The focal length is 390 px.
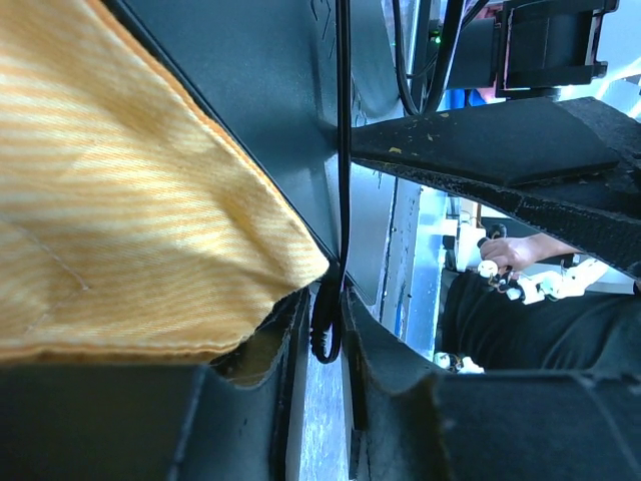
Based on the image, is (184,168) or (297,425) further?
(297,425)

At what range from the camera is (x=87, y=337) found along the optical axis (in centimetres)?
6.4

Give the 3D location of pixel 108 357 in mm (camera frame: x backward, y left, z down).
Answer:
(-68, 38, 20)

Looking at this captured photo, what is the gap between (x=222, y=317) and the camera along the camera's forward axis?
9.2cm

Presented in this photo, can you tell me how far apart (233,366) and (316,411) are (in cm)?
13.2

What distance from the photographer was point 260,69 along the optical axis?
0.233 ft

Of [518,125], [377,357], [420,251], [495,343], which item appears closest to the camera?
[377,357]

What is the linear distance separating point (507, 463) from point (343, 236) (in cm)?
9.5

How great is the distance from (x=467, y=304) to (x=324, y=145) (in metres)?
0.93

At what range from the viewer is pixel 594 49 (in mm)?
314

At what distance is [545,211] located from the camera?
0.09 metres

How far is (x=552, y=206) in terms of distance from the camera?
0.277 feet

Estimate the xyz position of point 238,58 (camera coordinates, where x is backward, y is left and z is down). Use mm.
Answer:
(-65, 14, -30)

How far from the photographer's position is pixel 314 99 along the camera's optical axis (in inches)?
3.74

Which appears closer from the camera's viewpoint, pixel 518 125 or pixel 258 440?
pixel 258 440

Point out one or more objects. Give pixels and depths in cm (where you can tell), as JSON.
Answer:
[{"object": "plug", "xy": [326, 326], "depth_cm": 13.4}, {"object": "thin black cable", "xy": [344, 150]}]

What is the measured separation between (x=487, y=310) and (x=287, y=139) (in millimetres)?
949

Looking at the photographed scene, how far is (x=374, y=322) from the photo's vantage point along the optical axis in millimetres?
106
